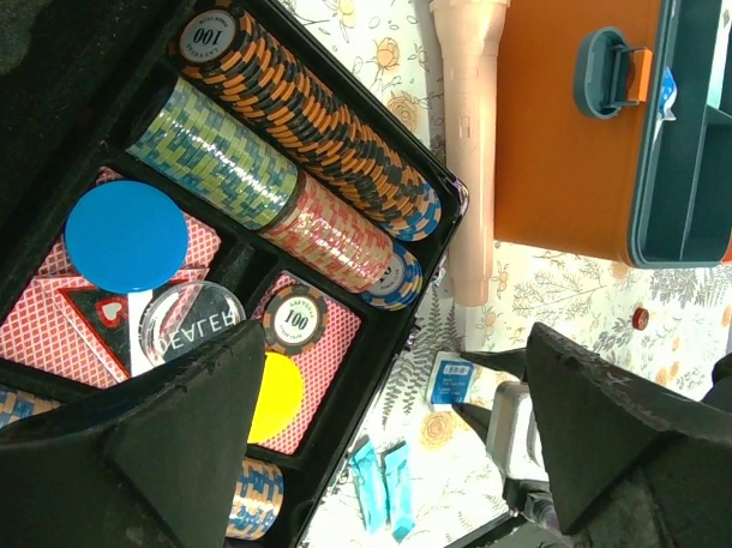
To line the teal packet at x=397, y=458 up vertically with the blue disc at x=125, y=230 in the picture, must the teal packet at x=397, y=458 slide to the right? no
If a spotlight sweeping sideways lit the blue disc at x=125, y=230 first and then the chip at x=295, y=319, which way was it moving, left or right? right
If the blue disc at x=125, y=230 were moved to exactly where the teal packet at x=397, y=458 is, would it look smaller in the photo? yes
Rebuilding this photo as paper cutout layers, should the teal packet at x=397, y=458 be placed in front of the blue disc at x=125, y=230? no
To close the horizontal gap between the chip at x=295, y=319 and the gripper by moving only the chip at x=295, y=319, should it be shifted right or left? right
